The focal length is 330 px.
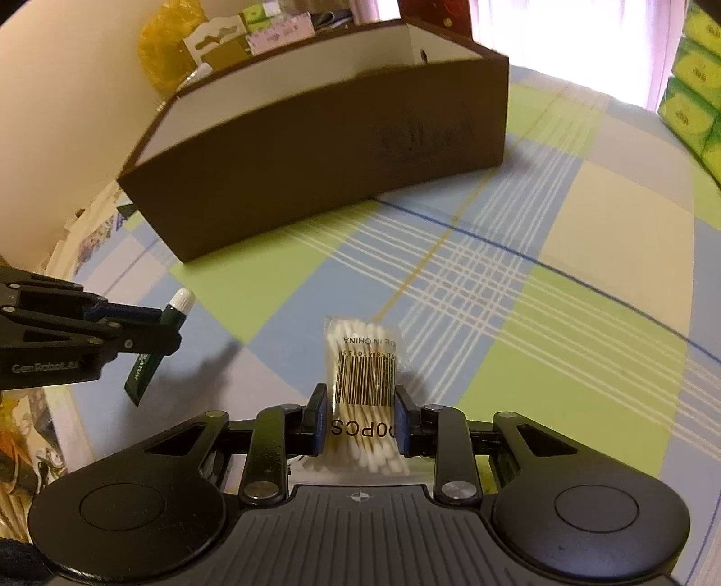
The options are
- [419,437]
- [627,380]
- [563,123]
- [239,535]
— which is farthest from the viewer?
[563,123]

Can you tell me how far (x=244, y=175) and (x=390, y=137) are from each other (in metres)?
0.118

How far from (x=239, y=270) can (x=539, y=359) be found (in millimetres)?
240

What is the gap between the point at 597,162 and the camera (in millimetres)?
265

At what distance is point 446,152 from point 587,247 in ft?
0.467

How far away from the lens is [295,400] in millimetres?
201

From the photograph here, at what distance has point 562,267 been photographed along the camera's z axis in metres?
0.214

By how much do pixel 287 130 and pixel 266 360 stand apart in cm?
16.5

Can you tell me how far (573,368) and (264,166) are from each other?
260 millimetres

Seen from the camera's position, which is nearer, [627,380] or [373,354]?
[373,354]

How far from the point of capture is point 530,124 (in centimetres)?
31.6

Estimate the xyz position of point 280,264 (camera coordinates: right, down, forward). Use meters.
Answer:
(-0.064, -0.039, 0.268)

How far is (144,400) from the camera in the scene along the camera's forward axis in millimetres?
221

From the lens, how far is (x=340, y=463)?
11.7cm

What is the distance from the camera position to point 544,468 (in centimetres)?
5.9

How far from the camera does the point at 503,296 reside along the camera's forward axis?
0.700 ft

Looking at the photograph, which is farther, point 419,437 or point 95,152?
point 95,152

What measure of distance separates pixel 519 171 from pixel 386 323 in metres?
0.203

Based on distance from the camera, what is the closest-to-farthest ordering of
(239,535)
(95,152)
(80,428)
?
(239,535)
(80,428)
(95,152)

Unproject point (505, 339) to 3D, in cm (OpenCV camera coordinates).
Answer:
(9.1, 1.7, 19.7)

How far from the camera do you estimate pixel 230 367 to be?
223mm

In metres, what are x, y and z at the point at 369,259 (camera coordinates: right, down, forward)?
(0.007, -0.039, 0.254)

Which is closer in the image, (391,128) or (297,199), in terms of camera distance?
(391,128)
